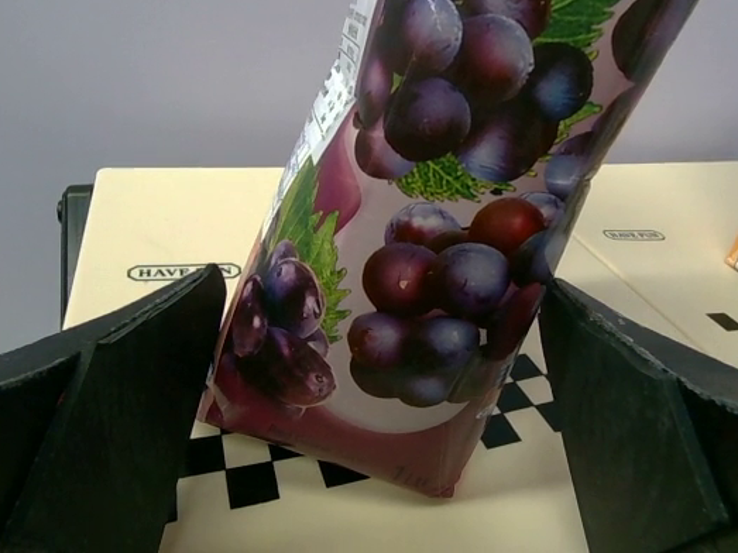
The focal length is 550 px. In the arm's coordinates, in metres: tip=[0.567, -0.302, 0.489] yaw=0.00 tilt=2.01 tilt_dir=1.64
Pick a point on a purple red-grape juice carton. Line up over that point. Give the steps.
Purple red-grape juice carton: at (522, 6)
Spot straight below the gripper: (361, 409)
Error right in the image ≈ 0.017 m
Error up in the image ≈ -0.023 m (measured in the arm's xy plane; from this camera angle, the point appears above the landing spot)
Image right, in the arm's axes = (cos(yaw), sin(yaw)) = (cos(0.00), sin(0.00)) = (1.000, 0.000)
Image up, in the arm's axes = (-sin(yaw), cos(yaw)) = (0.000, 1.000)
Move = error right × image right + error up × image up = 0.017 × (1.000, 0.000) + (-0.023) × (0.000, 1.000) = (0.017, -0.023) m
Target = tip + move = (0.567, -0.302) + (0.017, -0.023) = (0.584, -0.325) m
Length of the move = √(0.017² + (-0.023)²) = 0.029 m
Lined up to begin with (within 0.02 m)? 0.029 ≥ 0.02, so no
